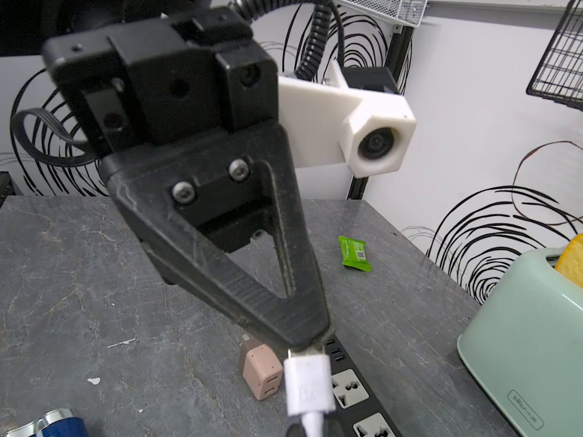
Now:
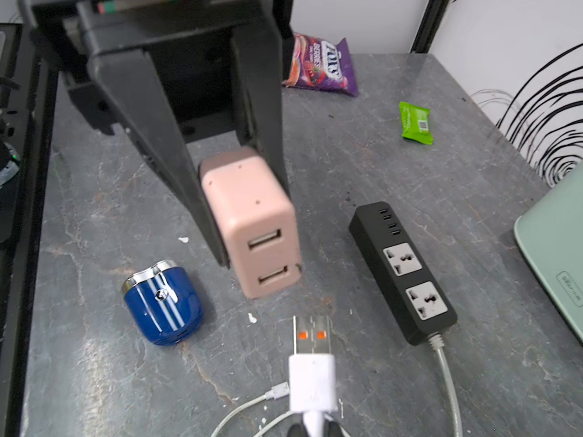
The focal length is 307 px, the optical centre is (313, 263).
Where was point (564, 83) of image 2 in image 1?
[471, 220]
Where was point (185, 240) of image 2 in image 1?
[96, 381]
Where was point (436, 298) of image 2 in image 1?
[387, 432]
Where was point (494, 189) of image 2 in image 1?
[433, 310]
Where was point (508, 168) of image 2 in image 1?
[443, 290]
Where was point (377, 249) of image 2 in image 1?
hidden
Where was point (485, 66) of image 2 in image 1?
[409, 209]
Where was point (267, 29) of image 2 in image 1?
moved
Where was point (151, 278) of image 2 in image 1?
out of view
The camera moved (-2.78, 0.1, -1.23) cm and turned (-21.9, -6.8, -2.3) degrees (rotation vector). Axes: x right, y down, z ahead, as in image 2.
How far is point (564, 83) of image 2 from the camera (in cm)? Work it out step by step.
In image 1: (471, 220)
Lens distortion: small, but non-square pixels can throw off triangulation
Depth ≈ 49.0 cm
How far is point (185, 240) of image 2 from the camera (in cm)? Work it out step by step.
In image 1: (96, 381)
Lens distortion: small, but non-square pixels can throw off triangulation
Depth ≈ 34.1 cm
